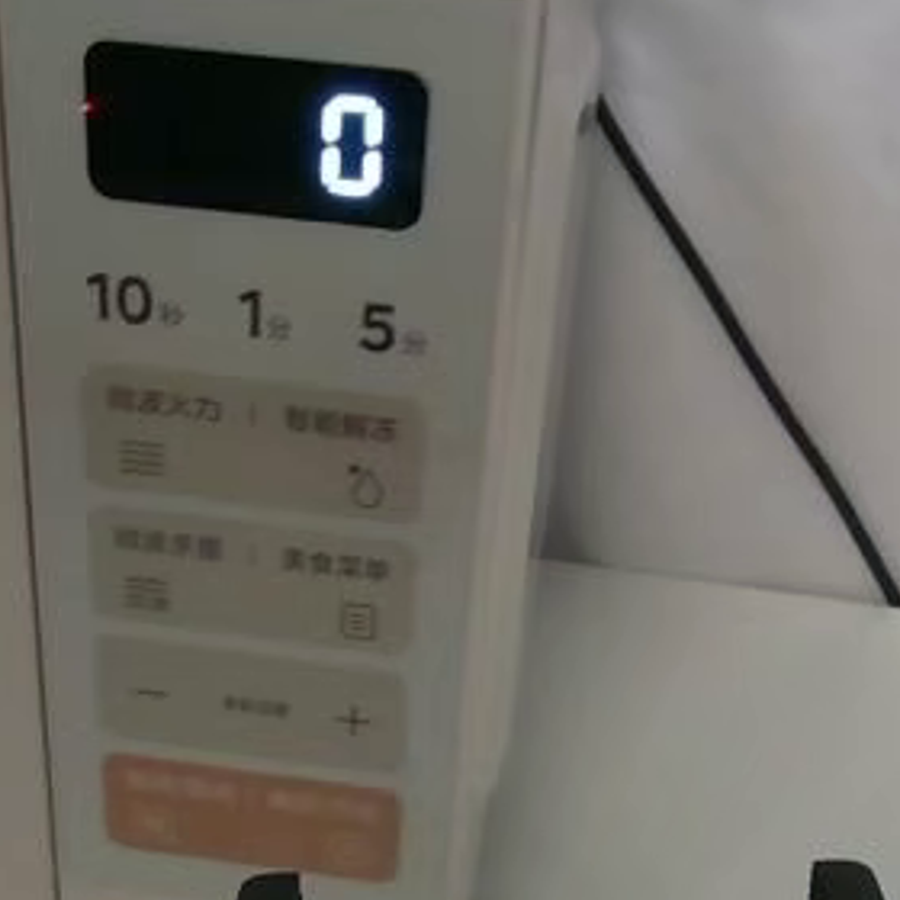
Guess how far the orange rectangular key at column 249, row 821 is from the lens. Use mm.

245 mm

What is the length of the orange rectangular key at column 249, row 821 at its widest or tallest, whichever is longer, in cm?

5.8 cm

